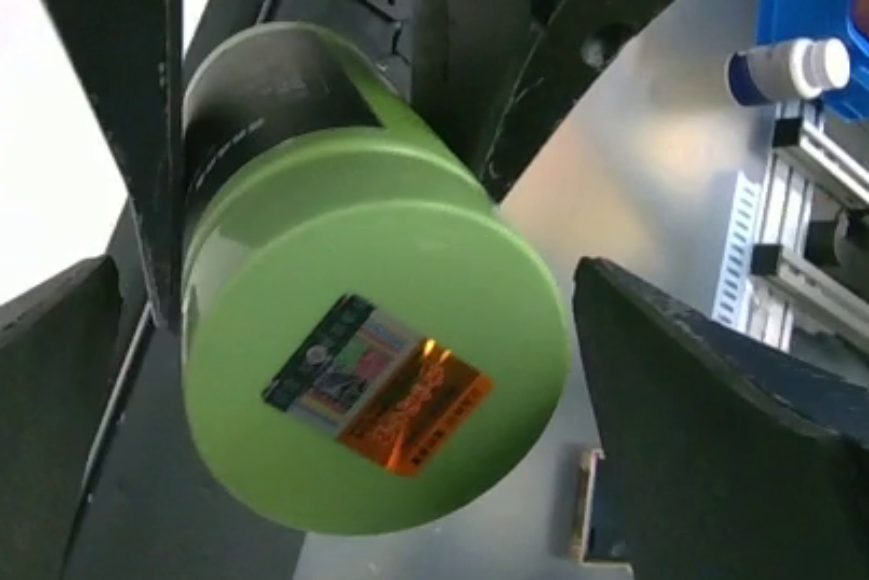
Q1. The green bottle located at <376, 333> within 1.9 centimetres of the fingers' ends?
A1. no

